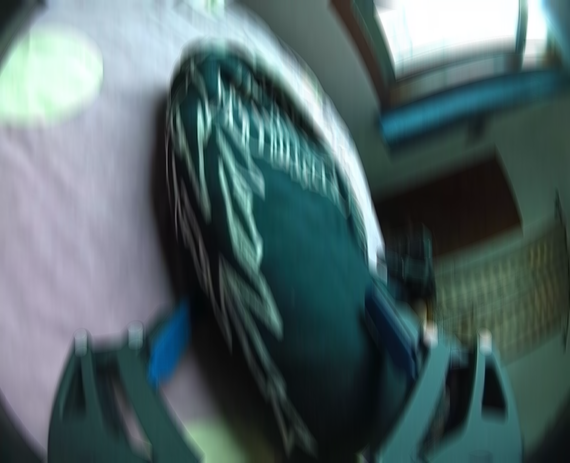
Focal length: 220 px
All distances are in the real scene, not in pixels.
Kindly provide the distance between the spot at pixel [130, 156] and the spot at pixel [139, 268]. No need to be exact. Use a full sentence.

As the crow flies, the spot at pixel [130, 156] to the spot at pixel [139, 268] is 0.07 m.

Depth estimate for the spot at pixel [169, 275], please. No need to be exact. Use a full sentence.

The depth at the spot at pixel [169, 275] is 0.11 m.

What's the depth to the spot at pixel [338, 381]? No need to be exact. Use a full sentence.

The spot at pixel [338, 381] has a depth from the camera of 0.08 m.

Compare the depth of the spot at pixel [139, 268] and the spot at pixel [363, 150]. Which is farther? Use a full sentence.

As for the spot at pixel [139, 268] and the spot at pixel [363, 150], the farther away is the spot at pixel [363, 150].

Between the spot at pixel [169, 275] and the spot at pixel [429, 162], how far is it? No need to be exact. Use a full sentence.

distance from the spot at pixel [429, 162] to the spot at pixel [169, 275] is roughly 2.35 m

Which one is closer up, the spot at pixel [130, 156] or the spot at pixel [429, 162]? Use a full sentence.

Looking at the spot at pixel [130, 156] and the spot at pixel [429, 162], what sits nearer the lens is the spot at pixel [130, 156].

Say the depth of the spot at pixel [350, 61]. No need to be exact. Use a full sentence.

The range from the camera to the spot at pixel [350, 61] is 0.62 m.

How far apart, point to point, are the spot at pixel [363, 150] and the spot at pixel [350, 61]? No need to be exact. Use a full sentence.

The spot at pixel [363, 150] and the spot at pixel [350, 61] sit about 0.79 m from each other.

